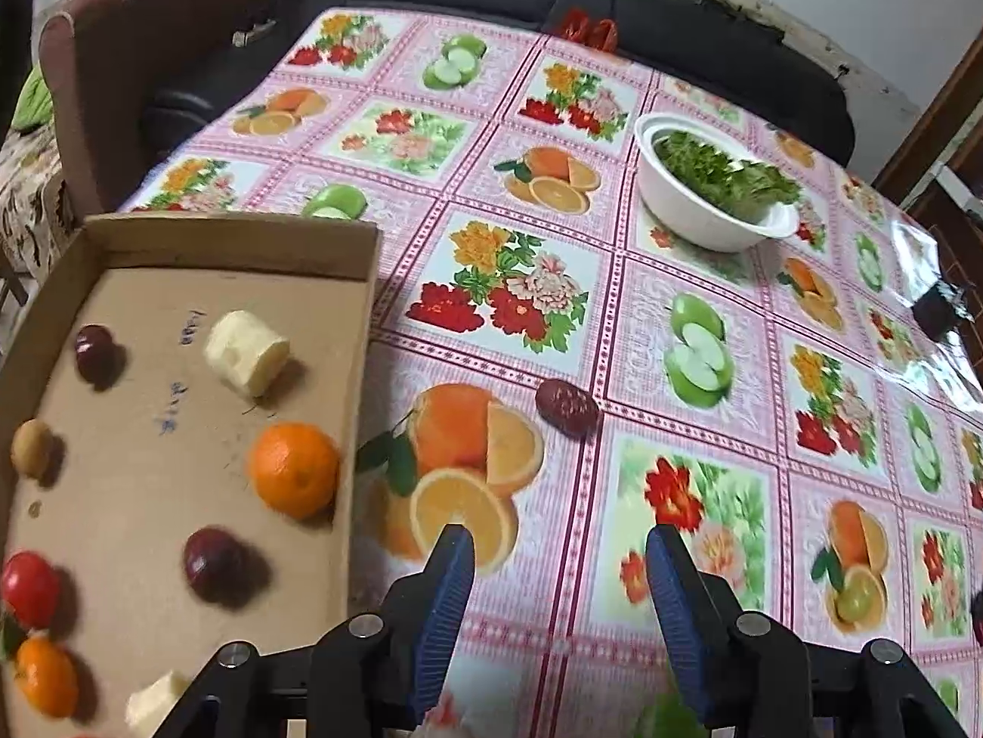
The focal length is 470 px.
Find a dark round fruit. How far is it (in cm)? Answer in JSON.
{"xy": [563, 405], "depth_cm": 21.7}
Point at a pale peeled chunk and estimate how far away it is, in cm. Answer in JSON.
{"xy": [248, 354], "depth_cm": 16.3}
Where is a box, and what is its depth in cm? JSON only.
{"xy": [176, 282], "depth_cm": 18.9}
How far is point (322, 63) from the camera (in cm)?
30.5
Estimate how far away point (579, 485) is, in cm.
21.6
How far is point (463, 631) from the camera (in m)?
0.17
